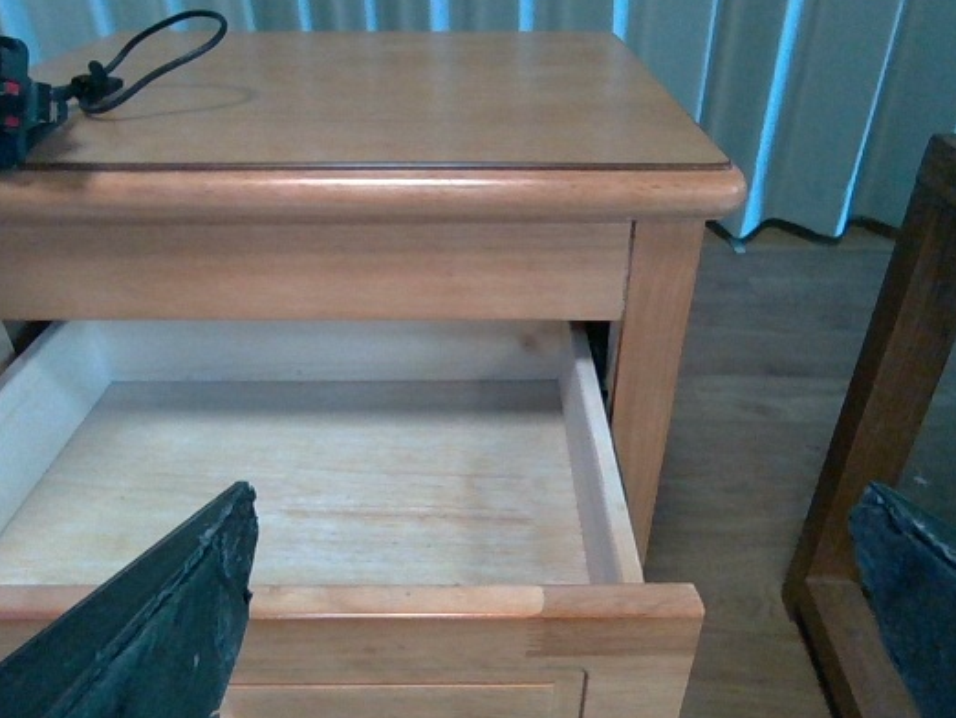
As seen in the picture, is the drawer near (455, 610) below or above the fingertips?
In the picture, the drawer near (455, 610) is below the fingertips.
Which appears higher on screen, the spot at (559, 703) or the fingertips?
The fingertips are higher in the image.
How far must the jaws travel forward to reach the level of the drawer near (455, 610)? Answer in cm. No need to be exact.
That'd be 9 centimeters.
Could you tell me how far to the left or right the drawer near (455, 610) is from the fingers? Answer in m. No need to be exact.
My estimate is 0.02 meters to the left.
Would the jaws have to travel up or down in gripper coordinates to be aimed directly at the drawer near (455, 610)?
Move the gripper down.
